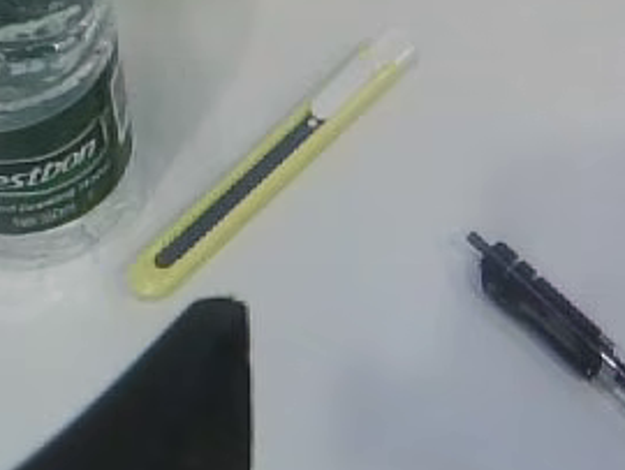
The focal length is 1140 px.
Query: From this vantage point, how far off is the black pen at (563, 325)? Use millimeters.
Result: ~353 mm
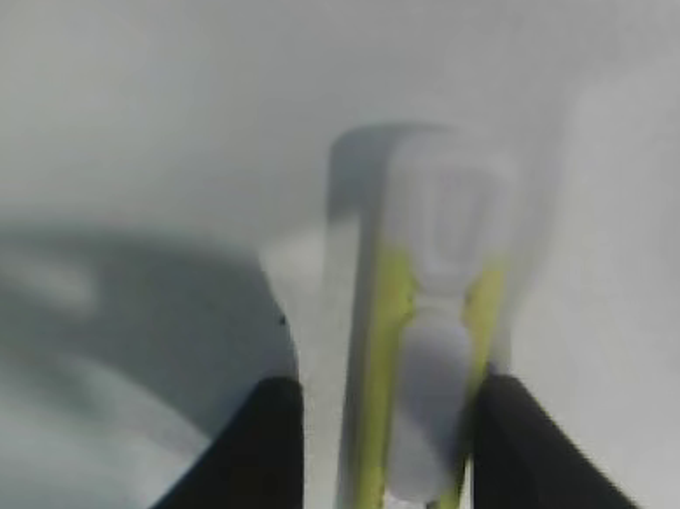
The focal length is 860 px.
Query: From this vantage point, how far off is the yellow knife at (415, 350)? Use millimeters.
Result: ~112 mm
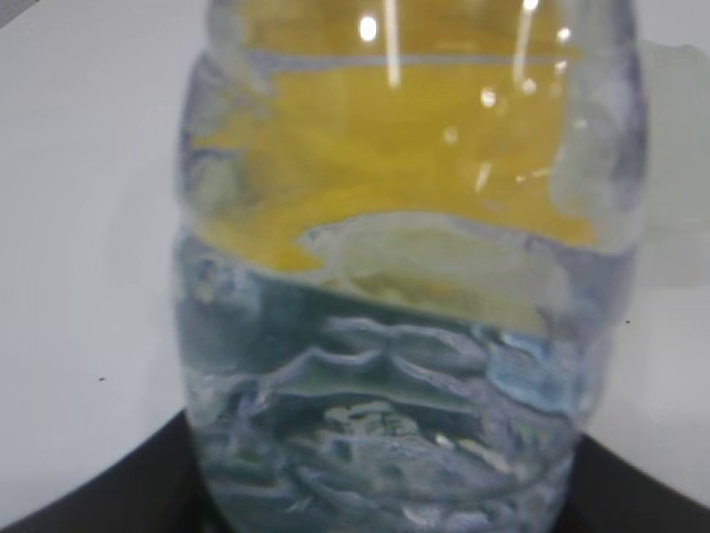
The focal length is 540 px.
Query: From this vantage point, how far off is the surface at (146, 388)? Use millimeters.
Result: ~199 mm
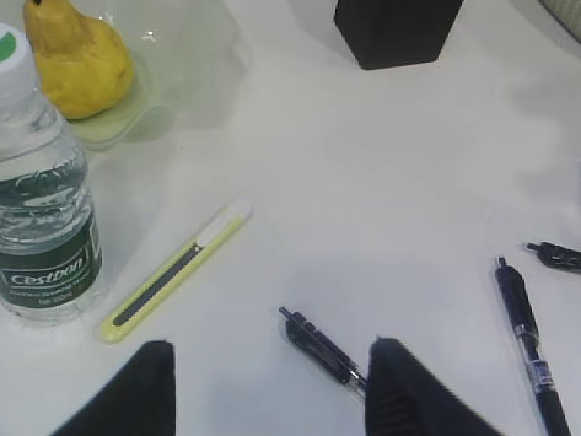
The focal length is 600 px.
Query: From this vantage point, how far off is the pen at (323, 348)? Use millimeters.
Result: ~355 mm
